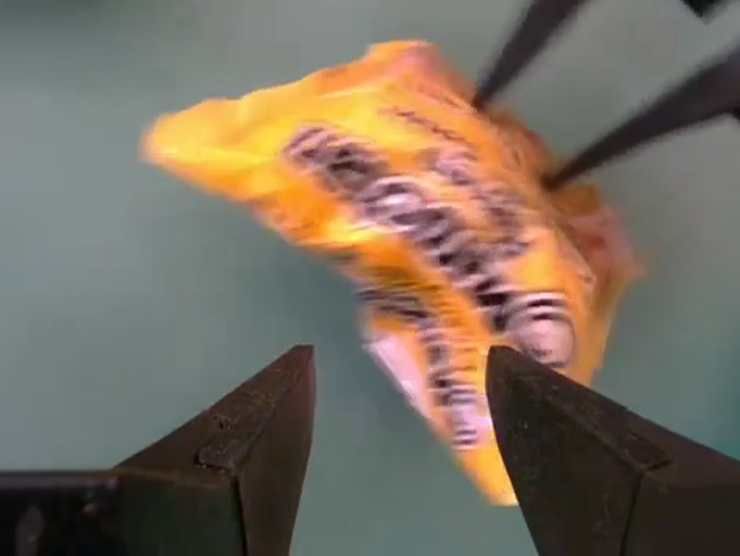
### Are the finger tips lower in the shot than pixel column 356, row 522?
No

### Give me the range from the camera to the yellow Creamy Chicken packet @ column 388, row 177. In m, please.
0.128 metres

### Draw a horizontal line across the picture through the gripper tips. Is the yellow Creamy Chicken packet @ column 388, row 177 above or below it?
Above

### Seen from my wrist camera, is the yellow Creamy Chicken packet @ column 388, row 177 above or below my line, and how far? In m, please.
Up by 0.035 metres

